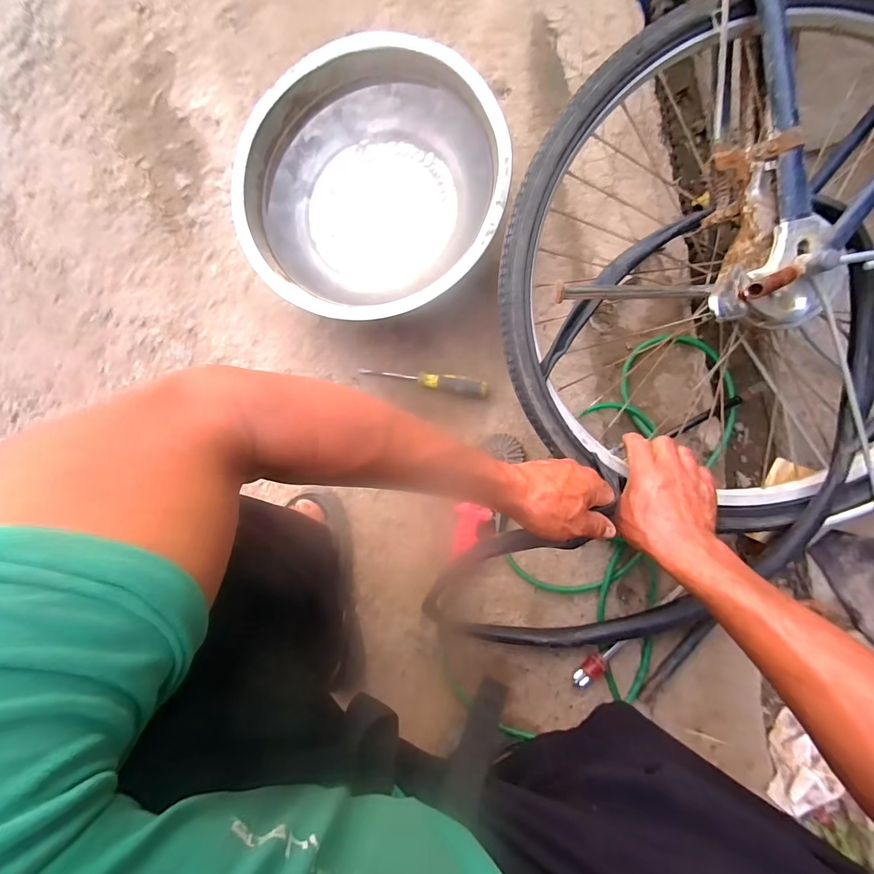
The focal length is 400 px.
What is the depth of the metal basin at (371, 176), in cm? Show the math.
Edges: (371, 30), (371, 321)
Actual span parallel to the image plane ≈ 41.7 cm
Span in the image = 321 - 30 = 291 px
Distance = focal length × actual span / span in the image = 400 × 41.7 / 291 = 57.3 cm
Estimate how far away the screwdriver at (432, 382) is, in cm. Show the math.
Edges: (359, 369), (487, 398)
Actual span parallel to the image plane ≈ 19.3 cm
Span in the image = √((487 - 359)² + (398 - 369)²) = 131 px
Distance = focal length × actual span / span in the image = 400 × 19.3 / 131 = 58.9 cm
